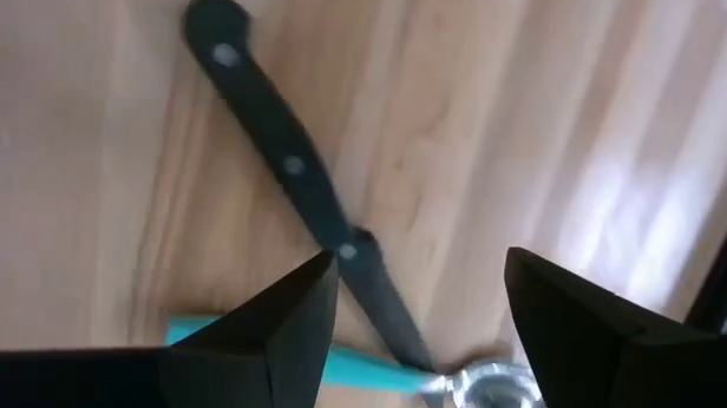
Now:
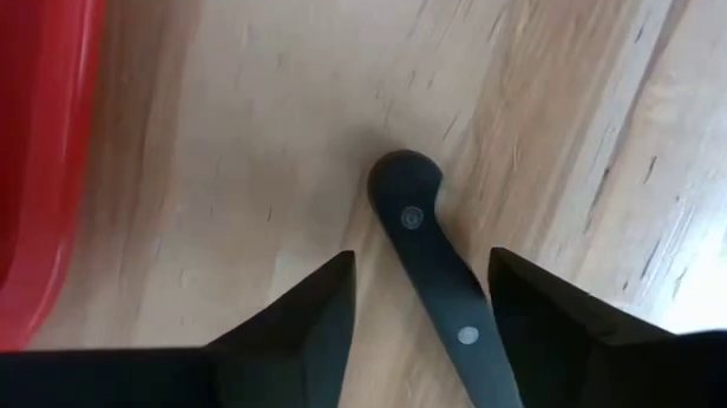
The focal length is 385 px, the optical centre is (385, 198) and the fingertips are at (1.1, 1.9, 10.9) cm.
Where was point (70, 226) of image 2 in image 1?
out of view
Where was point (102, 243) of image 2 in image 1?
out of view
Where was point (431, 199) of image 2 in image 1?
[242, 40]
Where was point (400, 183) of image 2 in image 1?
[209, 23]
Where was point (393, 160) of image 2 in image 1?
[201, 2]
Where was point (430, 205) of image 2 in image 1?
[241, 45]
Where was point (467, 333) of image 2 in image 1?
[292, 162]
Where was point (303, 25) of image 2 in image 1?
out of view
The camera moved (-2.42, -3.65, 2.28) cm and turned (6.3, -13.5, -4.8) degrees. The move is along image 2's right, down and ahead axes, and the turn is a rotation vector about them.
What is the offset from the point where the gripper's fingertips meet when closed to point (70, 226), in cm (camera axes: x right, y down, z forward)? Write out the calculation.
In image 1: out of view, so can't triangulate
Estimated depth ~ 8.9 cm
Right of the camera = (x - centre x) * depth / focal length = (70 - 385) * 8.9 / 385 = -7.3 cm
Down from the camera = (y - centre y) * depth / focal length = (226 - 198) * 8.9 / 385 = 0.6 cm
Offset = (right, down, depth) - fingertips = (-7.3, 0.6, 8.9) - (1.1, 1.9, 10.9) = (-8.4, -1.3, -2.0) cm
Between the fingers? no
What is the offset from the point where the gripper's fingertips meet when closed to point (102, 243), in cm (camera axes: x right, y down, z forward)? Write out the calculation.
In image 1: out of view, so can't triangulate
Estimated depth ~ 11.3 cm
Right of the camera ~ -8.5 cm
Down from the camera ~ 1.3 cm
Offset = (right, down, depth) - fingertips = (-8.5, 1.3, 11.3) - (1.1, 1.9, 10.9) = (-9.6, -0.6, 0.4) cm
Between the fingers? no
